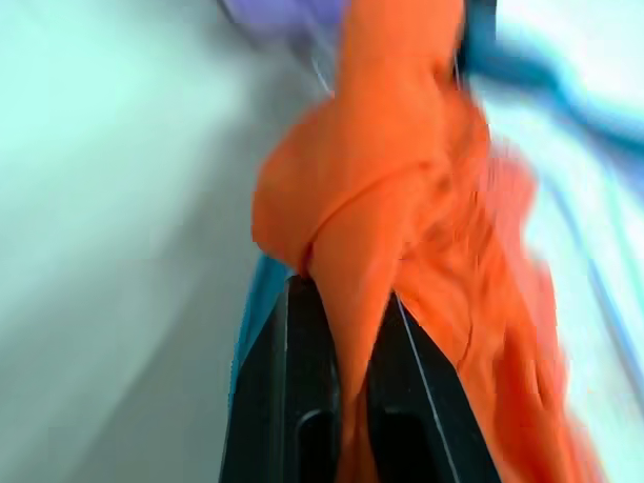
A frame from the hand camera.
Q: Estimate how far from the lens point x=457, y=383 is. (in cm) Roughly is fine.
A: 6
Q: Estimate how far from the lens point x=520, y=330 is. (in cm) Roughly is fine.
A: 16
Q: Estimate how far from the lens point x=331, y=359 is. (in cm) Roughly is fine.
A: 6
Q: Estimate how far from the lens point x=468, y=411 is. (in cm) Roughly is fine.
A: 6
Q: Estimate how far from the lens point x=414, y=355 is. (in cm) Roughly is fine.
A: 6
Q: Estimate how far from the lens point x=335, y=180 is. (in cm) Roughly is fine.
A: 8
